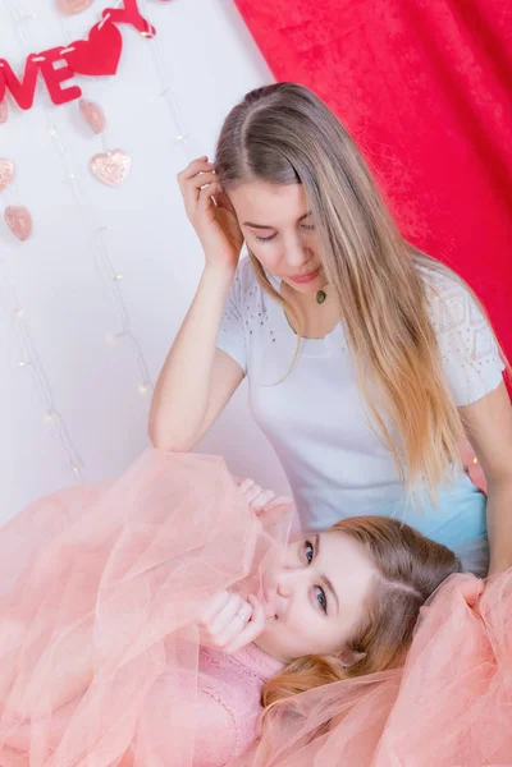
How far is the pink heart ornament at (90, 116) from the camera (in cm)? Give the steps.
Edge pixels: (83, 98), (100, 133)
Physical size ~ 9.1 cm
Apparent size = sqrt((100 - 83)**2 + (133 - 98)**2) = 39 px
Focal length ~ 950 px
Depth = focal length * physical size / apparent size = 950 * 9.1 / 39 = 221.7 cm
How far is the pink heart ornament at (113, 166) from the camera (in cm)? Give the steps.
Edge pixels: (89, 167), (131, 167)
Physical size ~ 9.8 cm
Apparent size = 131 - 89 = 42 px
Depth = focal length * physical size / apparent size = 950 * 9.8 / 42 = 221.7 cm
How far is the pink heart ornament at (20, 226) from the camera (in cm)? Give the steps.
Edge pixels: (10, 206), (26, 240)
Physical size ~ 8.9 cm
Apparent size = sqrt((26 - 10)**2 + (240 - 206)**2) = 38 px
Depth = focal length * physical size / apparent size = 950 * 8.9 / 38 = 222.5 cm
